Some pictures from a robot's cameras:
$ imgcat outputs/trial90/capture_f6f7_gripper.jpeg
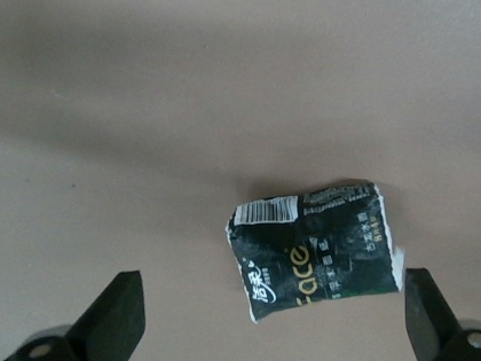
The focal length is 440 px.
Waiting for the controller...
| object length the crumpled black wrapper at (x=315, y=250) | 6.9 cm |
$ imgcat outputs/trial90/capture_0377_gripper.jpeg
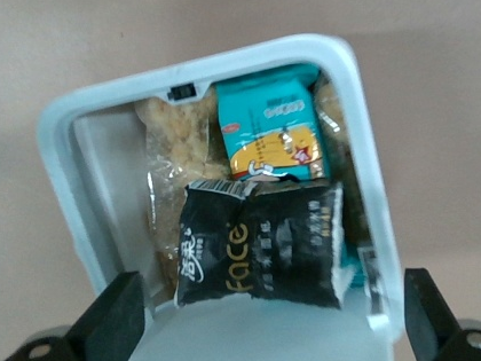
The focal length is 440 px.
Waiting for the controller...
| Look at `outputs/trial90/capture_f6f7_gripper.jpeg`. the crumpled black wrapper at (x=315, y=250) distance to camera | 19.3 cm |
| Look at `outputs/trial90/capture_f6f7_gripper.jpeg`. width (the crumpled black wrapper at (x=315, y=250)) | 4.9 cm |
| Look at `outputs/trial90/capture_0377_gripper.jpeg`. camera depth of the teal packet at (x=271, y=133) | 21.0 cm |
